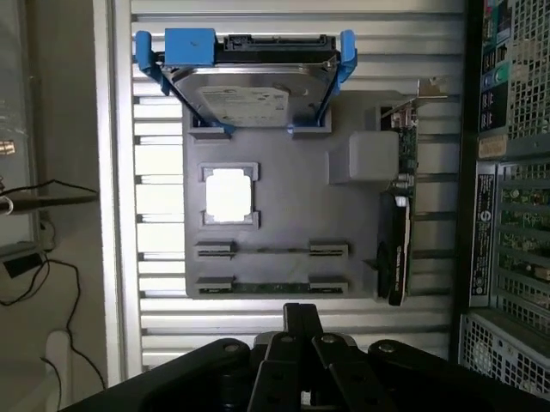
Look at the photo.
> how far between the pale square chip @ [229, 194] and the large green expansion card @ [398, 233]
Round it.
15 cm
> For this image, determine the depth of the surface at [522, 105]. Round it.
26 cm
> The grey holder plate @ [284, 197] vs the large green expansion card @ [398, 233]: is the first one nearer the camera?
Nope
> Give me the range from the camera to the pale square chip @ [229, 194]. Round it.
32 cm
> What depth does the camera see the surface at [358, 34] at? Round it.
33 cm
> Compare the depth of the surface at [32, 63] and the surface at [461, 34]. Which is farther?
The surface at [32, 63]
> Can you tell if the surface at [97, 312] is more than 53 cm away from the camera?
Yep
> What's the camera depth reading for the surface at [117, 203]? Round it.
35 cm
